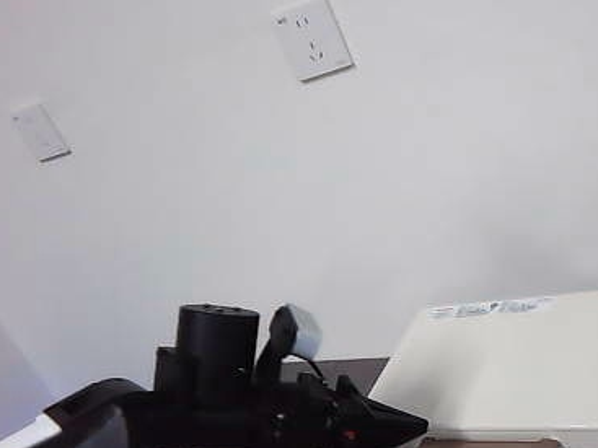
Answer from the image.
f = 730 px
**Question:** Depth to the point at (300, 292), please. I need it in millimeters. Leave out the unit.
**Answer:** 1187

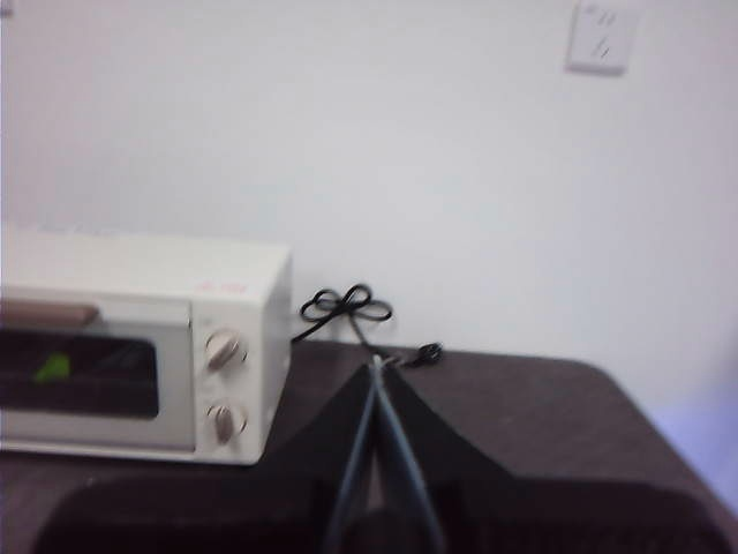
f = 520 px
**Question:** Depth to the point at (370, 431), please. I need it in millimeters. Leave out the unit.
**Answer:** 113

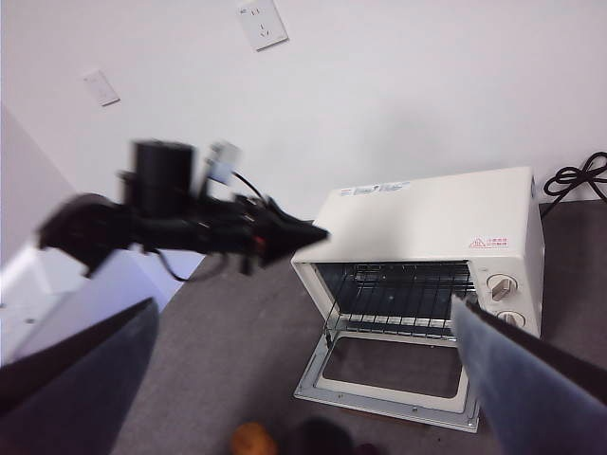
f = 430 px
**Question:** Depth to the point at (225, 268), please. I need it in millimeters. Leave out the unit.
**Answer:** 1147

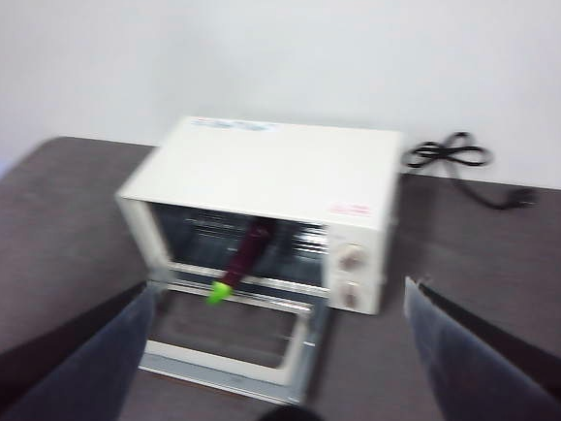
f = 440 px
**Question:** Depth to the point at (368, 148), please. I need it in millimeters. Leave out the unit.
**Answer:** 610

